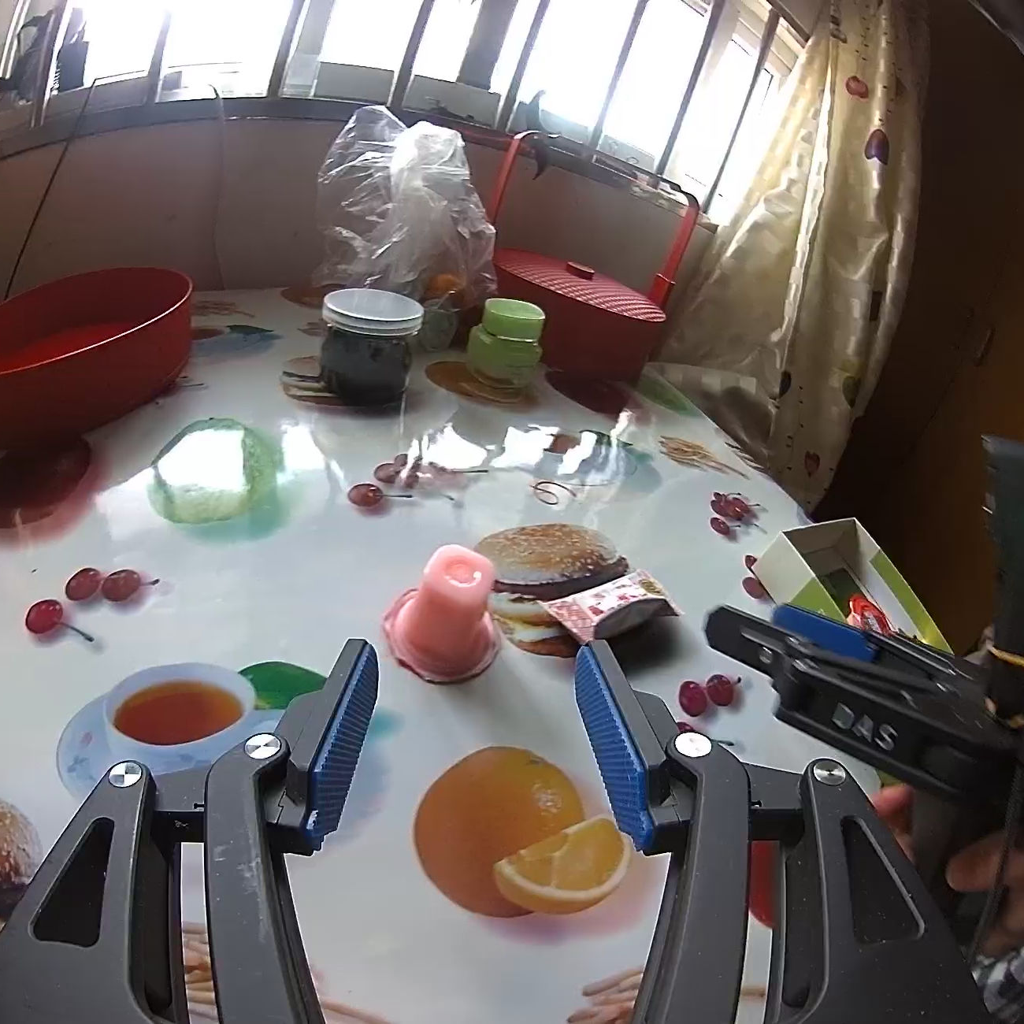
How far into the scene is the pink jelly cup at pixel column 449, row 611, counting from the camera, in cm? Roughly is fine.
17 centimeters
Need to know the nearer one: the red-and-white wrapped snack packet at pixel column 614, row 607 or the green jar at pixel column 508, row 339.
the red-and-white wrapped snack packet
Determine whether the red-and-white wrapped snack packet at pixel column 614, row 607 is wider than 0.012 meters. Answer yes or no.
yes
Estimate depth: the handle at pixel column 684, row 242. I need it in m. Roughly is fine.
0.45 meters
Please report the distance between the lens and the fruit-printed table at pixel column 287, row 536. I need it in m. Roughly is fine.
0.22 meters
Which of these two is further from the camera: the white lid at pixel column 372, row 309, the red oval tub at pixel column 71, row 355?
the white lid
